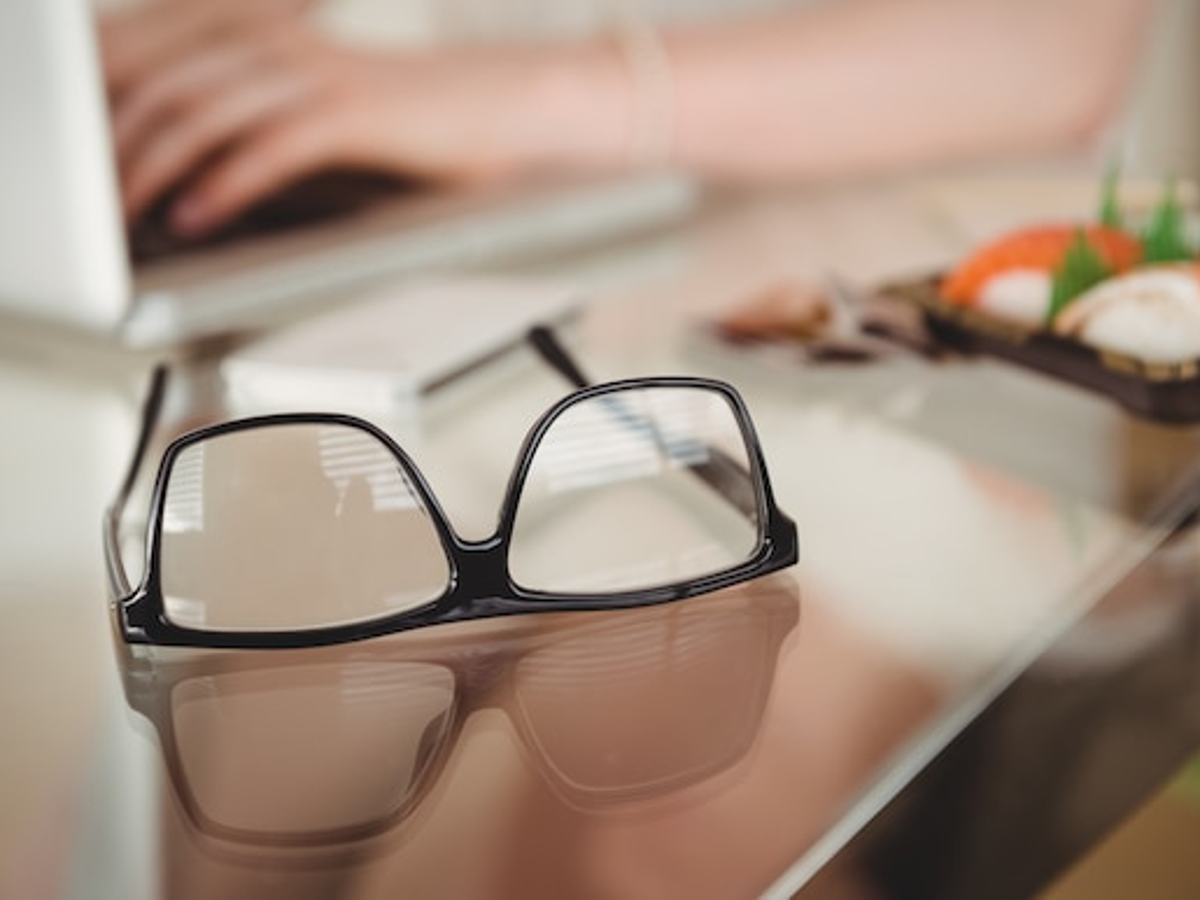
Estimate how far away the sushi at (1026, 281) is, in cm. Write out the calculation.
Opposite edges: (939, 292), (1140, 247)
Actual size ≈ 6.4 cm
Size in the image = √((1140 - 939)² + (292 - 247)²) = 206 px
Focal length ≈ 1410 px
Depth = focal length × actual size / size in the image = 1410 × 6.4 / 206 = 43.8 cm
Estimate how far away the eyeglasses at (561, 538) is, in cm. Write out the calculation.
Opposite edges: (108, 516), (794, 521)
Actual size ≈ 14.9 cm
Size in the image = √((794 - 108)² + (521 - 516)²) = 686 px
Depth = focal length × actual size / size in the image = 1410 × 14.9 / 686 = 30.6 cm
